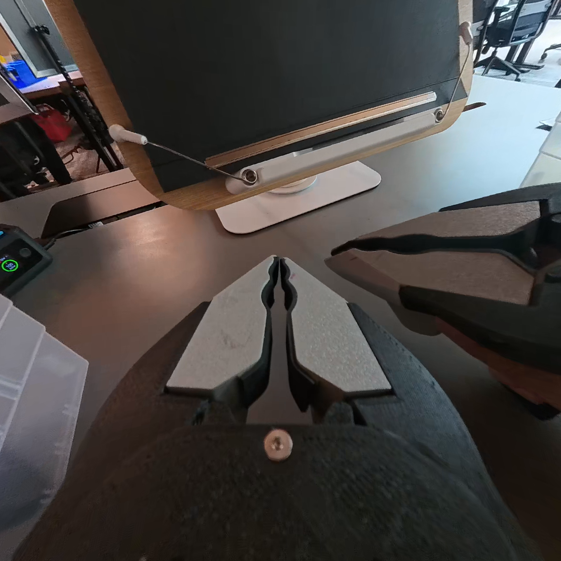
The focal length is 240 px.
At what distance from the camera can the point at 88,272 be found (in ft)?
0.878

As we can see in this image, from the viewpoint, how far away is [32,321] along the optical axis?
15.1 cm

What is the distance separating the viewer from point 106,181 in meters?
0.414

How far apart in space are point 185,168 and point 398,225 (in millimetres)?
148

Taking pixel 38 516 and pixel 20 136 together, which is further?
pixel 20 136

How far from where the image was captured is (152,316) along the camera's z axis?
8.64 inches

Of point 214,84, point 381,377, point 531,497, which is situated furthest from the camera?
point 214,84

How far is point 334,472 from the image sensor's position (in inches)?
1.81

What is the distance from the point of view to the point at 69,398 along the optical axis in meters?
0.167

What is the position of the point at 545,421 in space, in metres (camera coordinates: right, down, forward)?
(0.159, 0.084, 0.141)

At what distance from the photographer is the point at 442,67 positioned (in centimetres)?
21.2

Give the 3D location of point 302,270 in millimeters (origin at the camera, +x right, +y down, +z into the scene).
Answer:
(11, -5, 116)

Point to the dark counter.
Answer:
(136, 288)

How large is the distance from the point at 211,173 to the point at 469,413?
23.5 centimetres

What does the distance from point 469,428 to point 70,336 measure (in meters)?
0.317

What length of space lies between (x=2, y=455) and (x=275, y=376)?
14.7 cm

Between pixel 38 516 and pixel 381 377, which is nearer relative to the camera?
pixel 381 377

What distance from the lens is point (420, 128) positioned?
0.692 ft
